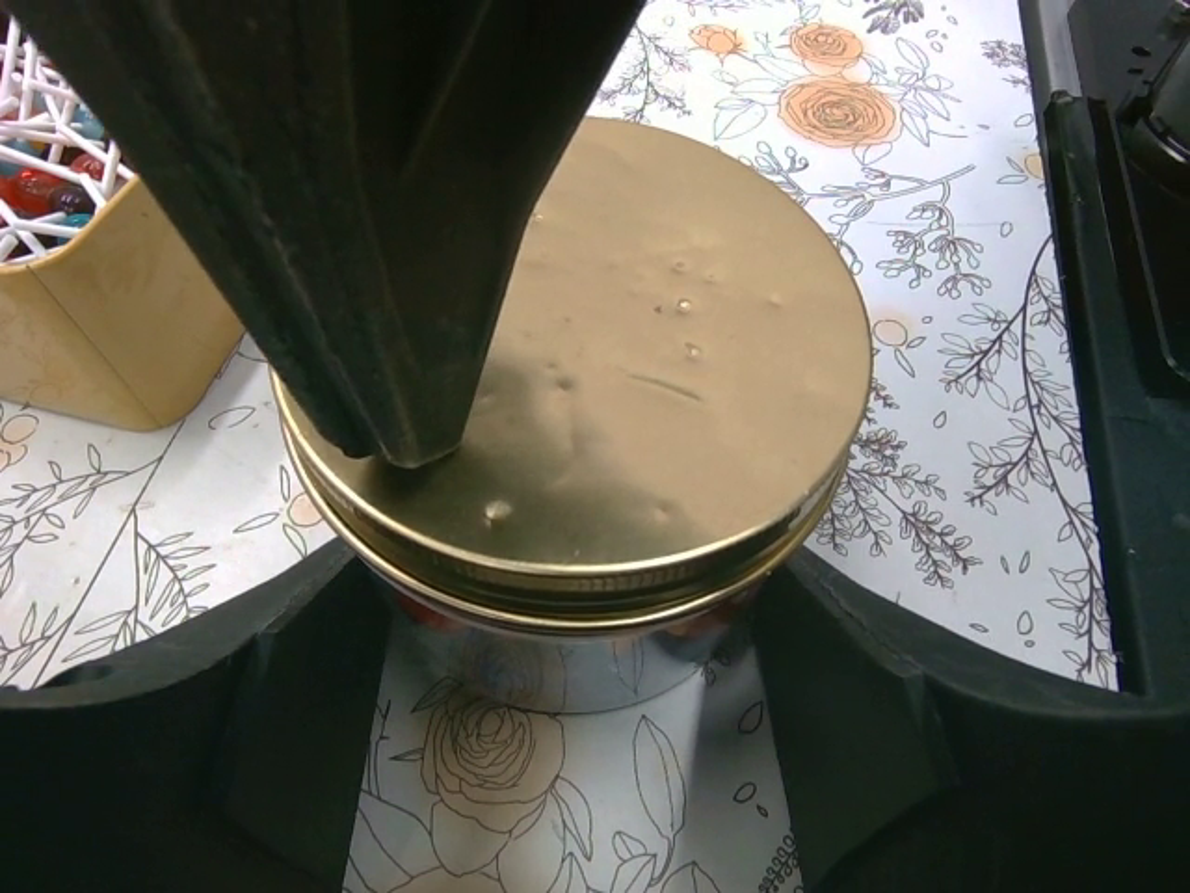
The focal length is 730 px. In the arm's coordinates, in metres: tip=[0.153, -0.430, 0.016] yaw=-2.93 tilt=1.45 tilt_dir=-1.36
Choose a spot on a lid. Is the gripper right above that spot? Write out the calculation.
Lid: at (666, 410)
Going straight down, the gripper lands at: (573, 541)
Gap right in the image ≈ 0.011 m
Gap up in the image ≈ -0.013 m, ignoring height (the point only appears above the landing spot because of the viewpoint)
Image right, in the arm's axes = (cos(yaw), sin(yaw)) = (cos(-2.93), sin(-2.93)) = (-0.978, -0.210)
Image up, in the arm's axes = (-sin(yaw), cos(yaw)) = (0.210, -0.978)
Move = gap right × image right + gap up × image up = 0.011 × (-0.978, -0.210) + (-0.013) × (0.210, -0.978) = (-0.013, 0.010) m
Goal = tip + move = (0.153, -0.430) + (-0.013, 0.010) = (0.140, -0.420) m
Length of the move = √((-0.013)² + 0.010²) = 0.016 m
Lined up (within 0.02 m)? 0.016 < 0.02, so yes
